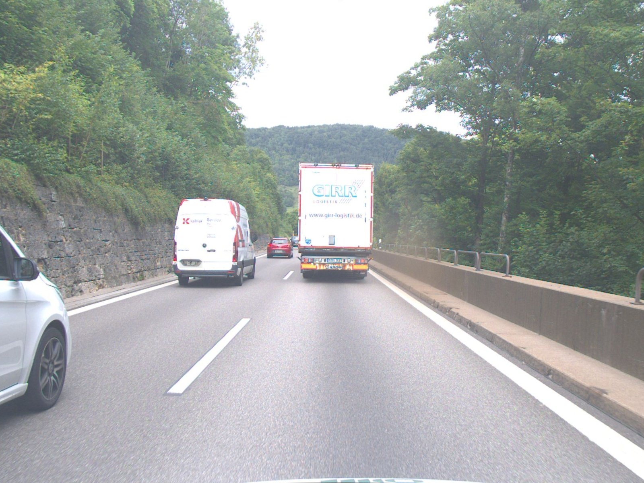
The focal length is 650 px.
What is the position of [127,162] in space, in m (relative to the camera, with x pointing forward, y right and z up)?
(23.10, -6.86, 2.66)

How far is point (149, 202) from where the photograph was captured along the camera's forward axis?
24488 millimetres

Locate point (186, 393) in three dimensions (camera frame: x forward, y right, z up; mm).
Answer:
(6562, -1363, -1450)

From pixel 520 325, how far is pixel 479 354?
244 cm

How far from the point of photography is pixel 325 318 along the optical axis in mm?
12341

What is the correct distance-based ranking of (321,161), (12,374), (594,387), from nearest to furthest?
1. (12,374)
2. (594,387)
3. (321,161)

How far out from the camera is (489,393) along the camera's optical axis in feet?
21.1

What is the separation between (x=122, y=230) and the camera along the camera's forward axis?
20.5 metres

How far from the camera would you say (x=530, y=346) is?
8.38 metres

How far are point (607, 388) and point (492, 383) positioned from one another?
1.18 metres

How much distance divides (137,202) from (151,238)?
1.55m

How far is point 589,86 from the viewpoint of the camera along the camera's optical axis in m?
23.0

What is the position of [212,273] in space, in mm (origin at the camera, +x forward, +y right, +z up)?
(18490, -3093, -867)

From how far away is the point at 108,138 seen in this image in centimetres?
2131

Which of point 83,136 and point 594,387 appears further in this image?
point 83,136

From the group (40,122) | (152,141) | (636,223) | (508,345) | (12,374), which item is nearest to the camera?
(12,374)

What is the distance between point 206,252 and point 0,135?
19.8 ft

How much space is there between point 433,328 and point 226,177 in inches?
1434

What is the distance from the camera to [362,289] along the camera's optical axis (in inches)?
772

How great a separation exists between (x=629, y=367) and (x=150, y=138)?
21.3 meters

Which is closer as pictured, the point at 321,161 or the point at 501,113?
the point at 321,161

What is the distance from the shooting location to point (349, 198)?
21.5 meters

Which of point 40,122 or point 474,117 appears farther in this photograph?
point 474,117
